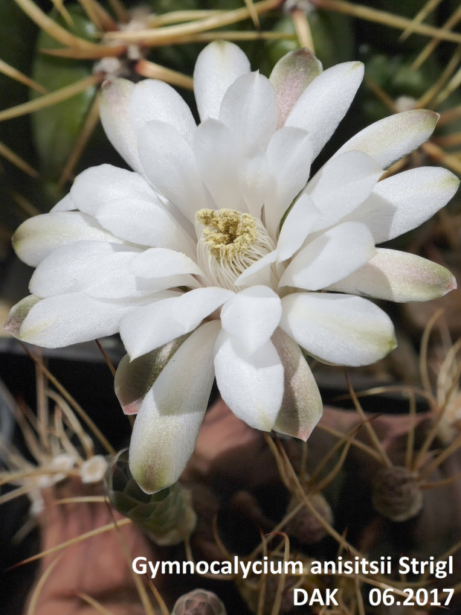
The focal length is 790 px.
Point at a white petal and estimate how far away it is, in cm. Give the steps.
Location: (174, 413)
Edges: (144, 489), (208, 322)
Size in the image = sqrt((208 - 144)^2 + (489 - 322)^2) = 179 px
Physical size ≈ 2.1 cm
Depth = focal length * physical size / size in the image = 790 * 2.1 / 179 = 9.3 cm
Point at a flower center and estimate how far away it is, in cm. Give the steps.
Location: (230, 244)
Edges: (222, 287), (236, 211)
Size in the image = sqrt((236 - 222)^2 + (287 - 211)^2) = 77 px
Physical size ≈ 1.0 cm
Depth = focal length * physical size / size in the image = 790 * 1.0 / 77 = 10.3 cm
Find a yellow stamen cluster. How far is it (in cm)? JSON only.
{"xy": [227, 232], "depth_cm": 10.4}
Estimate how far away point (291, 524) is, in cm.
12.2
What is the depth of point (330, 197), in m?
0.093
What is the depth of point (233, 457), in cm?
13.3
